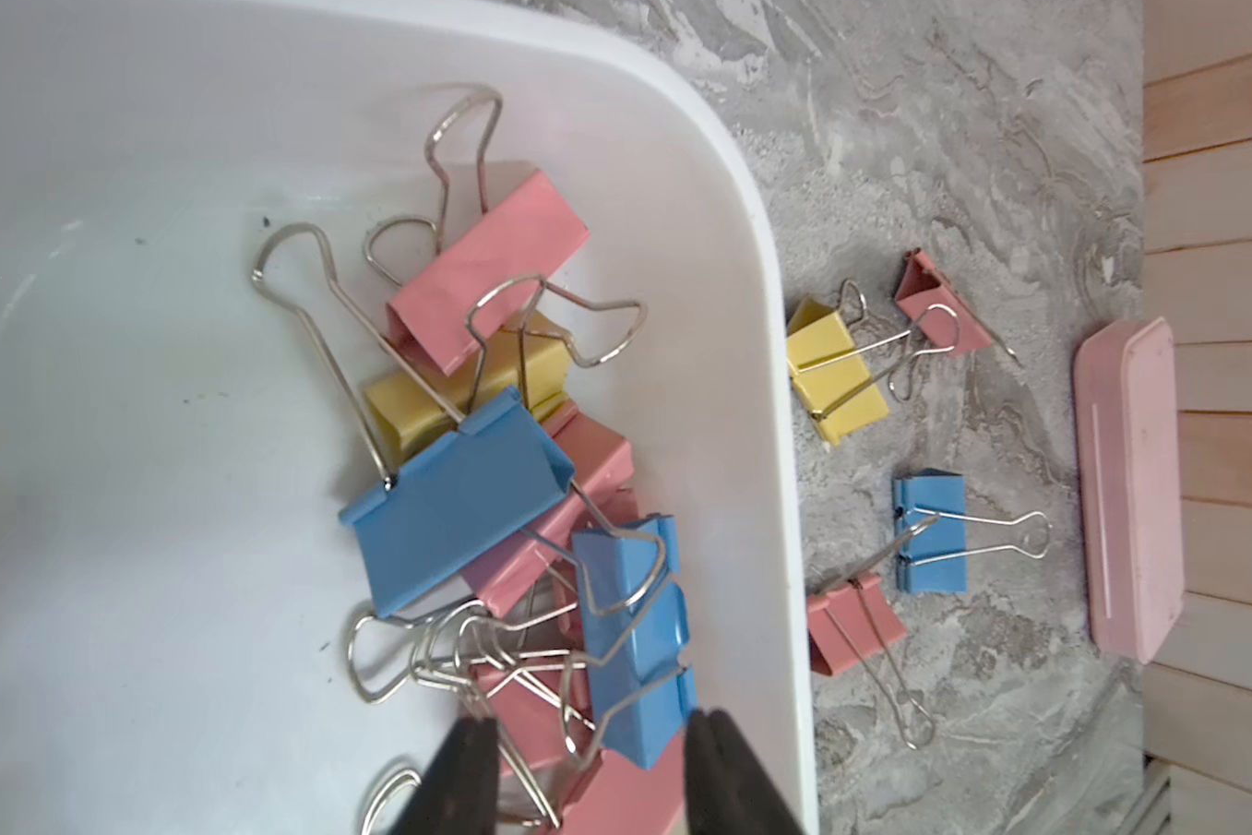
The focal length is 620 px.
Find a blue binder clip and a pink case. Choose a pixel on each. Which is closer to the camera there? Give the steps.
Blue binder clip: pixel (444, 506), depth ≈ 13.8 cm
Pink case: pixel (1126, 402), depth ≈ 36.8 cm
Comparison: 13.8 < 36.8
Closer: blue binder clip
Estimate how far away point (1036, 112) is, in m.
0.347
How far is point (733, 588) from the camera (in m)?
0.154
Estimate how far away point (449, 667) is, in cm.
16.0
